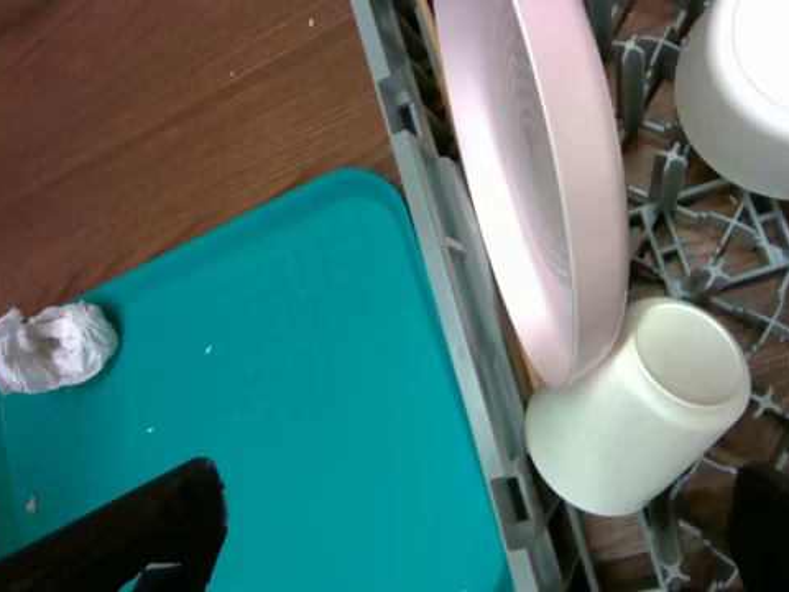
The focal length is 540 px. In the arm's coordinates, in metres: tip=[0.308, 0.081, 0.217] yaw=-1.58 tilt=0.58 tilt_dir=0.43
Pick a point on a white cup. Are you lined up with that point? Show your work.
White cup: at (623, 426)
Where the gripper would land: (557, 408)
Gap right in the picture ≈ 0.025 m
Gap up in the picture ≈ -0.004 m
Picture right, in the arm's axes = (cos(yaw), sin(yaw)) = (cos(-1.58), sin(-1.58)) = (-0.009, -1.000)
Picture up, in the arm's axes = (-sin(yaw), cos(yaw)) = (1.000, -0.009)
Move = gap right * picture right + gap up * picture up = 0.025 * (-0.009, -1.000) + (-0.004) * (1.000, -0.009) = (-0.004, -0.025) m
New position = tip + move = (0.308, 0.081) + (-0.004, -0.025) = (0.304, 0.056) m
Distance to move = sqrt((-0.004)^2 + (-0.025)^2) = 0.025 m
Lined up (within 0.02 m)? 0.025 >= 0.02, so no
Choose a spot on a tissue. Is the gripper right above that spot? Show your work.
Tissue: at (43, 354)
Where the gripper would land: (557, 408)
Gap right in the picture ≈ -0.383 m
Gap up in the picture ≈ 0.014 m
Picture right, in the arm's axes = (cos(yaw), sin(yaw)) = (cos(-1.58), sin(-1.58)) = (-0.009, -1.000)
Picture up, in the arm's axes = (-sin(yaw), cos(yaw)) = (1.000, -0.009)
Move = gap right * picture right + gap up * picture up = -0.383 * (-0.009, -1.000) + 0.014 * (1.000, -0.009) = (0.017, 0.383) m
New position = tip + move = (0.308, 0.081) + (0.017, 0.383) = (0.325, 0.464) m
Distance to move = sqrt(0.017^2 + 0.383^2) = 0.383 m
Lined up (within 0.02 m)? 0.383 >= 0.02, so no
